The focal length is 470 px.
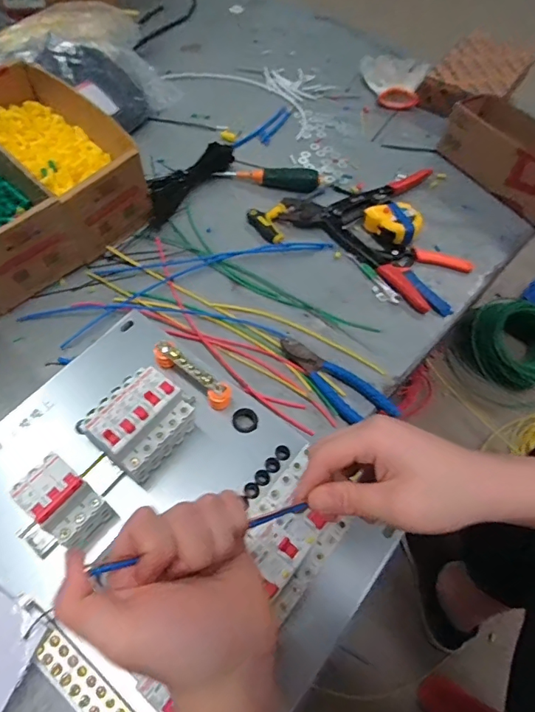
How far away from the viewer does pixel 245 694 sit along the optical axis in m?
0.24

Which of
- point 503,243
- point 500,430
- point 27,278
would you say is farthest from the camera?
point 500,430

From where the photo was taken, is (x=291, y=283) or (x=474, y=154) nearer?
(x=291, y=283)

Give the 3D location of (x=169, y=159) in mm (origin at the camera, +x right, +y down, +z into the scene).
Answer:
(-170, -337, 802)

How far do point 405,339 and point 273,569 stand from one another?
362 millimetres

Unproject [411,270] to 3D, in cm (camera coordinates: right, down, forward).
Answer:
(20.3, -12.2, 68.4)

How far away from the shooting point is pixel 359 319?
0.64 m

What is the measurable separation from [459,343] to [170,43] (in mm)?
986

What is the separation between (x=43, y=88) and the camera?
2.346 feet

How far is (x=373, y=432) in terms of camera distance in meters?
0.33

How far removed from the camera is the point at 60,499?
38.9cm

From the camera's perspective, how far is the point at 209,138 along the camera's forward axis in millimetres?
847

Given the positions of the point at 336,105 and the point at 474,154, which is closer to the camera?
the point at 474,154

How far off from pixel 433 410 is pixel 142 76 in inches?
34.89

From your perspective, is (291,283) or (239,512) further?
(291,283)

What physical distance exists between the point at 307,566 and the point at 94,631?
225mm

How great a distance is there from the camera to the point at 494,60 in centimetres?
97.2

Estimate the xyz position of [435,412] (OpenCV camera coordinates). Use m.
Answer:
(0.360, 0.123, 1.030)

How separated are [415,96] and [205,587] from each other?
38.09 inches

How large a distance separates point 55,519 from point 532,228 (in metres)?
0.82

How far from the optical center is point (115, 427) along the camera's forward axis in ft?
1.42

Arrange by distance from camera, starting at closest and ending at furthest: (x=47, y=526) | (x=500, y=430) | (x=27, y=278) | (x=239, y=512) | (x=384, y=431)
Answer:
(x=239, y=512), (x=384, y=431), (x=47, y=526), (x=27, y=278), (x=500, y=430)

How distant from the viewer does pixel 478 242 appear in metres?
0.74
